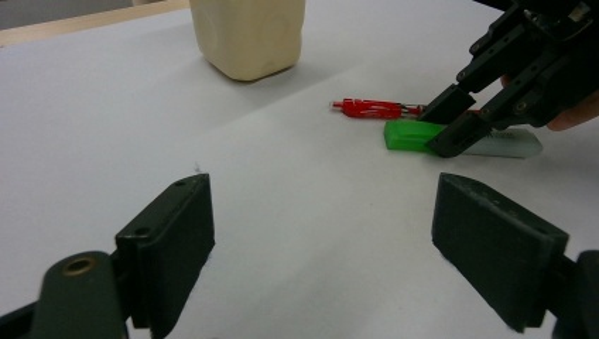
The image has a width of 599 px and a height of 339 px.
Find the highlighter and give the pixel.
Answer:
[408,133]

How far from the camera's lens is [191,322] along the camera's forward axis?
14.7 cm

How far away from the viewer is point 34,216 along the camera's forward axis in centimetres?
17.9

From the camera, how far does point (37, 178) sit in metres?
0.20

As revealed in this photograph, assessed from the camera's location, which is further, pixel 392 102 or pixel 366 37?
pixel 366 37

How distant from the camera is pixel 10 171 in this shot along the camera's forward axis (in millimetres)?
200

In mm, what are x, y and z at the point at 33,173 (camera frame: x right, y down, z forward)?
(-175, 2, 200)

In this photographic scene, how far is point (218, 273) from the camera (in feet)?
0.54

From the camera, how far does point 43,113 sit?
241 millimetres

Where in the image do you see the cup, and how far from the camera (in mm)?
(246, 36), 250 mm

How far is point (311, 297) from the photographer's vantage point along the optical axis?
0.523ft

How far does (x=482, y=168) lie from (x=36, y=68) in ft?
1.31

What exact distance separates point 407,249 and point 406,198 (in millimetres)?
40

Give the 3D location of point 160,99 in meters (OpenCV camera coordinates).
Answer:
(-0.120, -0.061, 0.264)

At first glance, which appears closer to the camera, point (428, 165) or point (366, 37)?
point (428, 165)

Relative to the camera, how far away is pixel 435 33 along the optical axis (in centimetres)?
40.4

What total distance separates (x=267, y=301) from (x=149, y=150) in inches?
5.53

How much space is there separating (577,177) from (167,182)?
30.4cm

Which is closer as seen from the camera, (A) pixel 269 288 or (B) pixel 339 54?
(A) pixel 269 288
